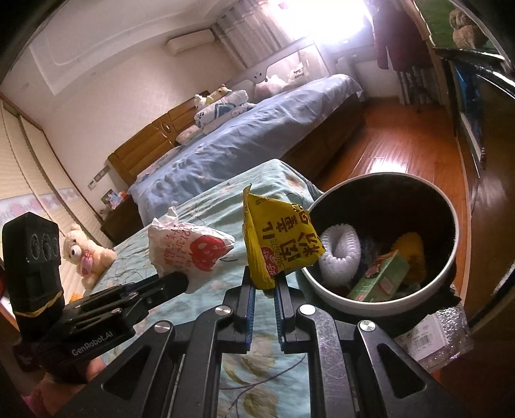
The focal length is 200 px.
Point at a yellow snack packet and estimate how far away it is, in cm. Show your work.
Position in the image: (280, 240)
Edges: (244, 241), (314, 230)
Apparent span = √((314 - 244)² + (241 - 230)²) = 71 px
Physical span ≈ 4.1 cm
Depth = focal length × physical span / apparent span = 200 × 4.1 / 71 = 11.5 cm
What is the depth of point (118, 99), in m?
1.75
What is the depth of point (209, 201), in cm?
43.8
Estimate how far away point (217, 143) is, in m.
0.75
